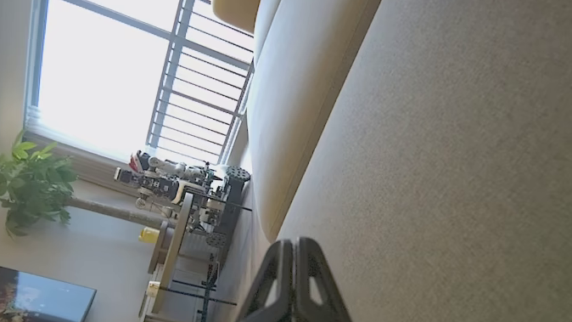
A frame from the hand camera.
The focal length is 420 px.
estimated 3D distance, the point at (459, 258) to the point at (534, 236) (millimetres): 39
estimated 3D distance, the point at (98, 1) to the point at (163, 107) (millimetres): 1098
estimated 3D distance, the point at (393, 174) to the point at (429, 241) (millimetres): 64
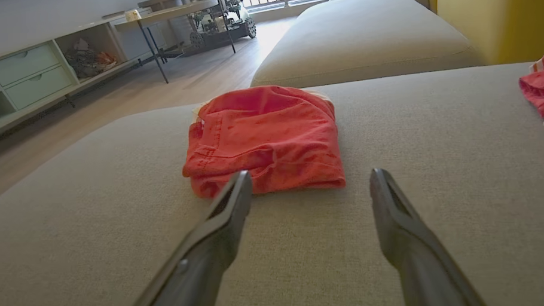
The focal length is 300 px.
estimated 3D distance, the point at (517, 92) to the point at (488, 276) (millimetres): 250
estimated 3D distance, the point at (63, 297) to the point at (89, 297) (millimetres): 29
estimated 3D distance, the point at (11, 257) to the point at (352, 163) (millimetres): 362
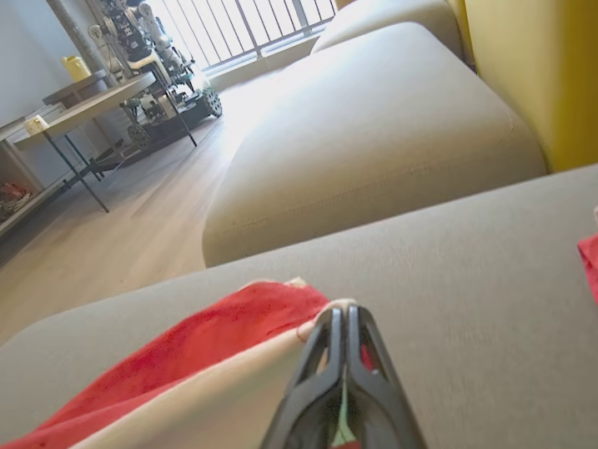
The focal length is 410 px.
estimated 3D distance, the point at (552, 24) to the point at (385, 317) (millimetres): 445
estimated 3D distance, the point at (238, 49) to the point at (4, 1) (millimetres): 1791
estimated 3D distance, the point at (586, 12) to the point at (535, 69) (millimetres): 136
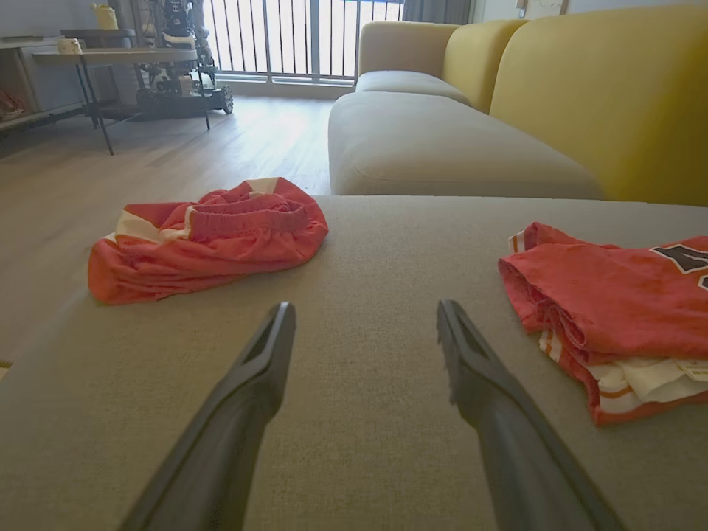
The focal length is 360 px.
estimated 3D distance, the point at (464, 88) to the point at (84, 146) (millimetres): 2167
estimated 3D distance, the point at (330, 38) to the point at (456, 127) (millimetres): 3352
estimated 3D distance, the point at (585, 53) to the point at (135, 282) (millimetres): 1160
